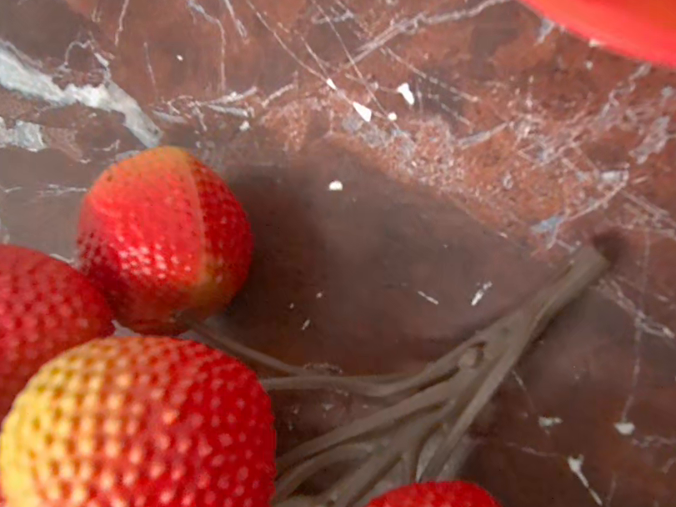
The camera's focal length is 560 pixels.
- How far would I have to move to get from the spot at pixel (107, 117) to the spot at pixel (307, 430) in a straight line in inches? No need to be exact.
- About 4 inches, straight-line.
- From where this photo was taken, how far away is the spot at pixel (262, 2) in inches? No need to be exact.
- 6 inches from the camera.
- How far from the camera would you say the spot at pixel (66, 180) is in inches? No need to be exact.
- It's about 7 inches away.
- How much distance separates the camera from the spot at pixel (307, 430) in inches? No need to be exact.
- 5 inches.
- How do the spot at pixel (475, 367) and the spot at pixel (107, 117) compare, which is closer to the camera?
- The spot at pixel (475, 367), it seems.
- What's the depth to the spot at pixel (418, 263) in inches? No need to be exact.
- It's about 5 inches away.
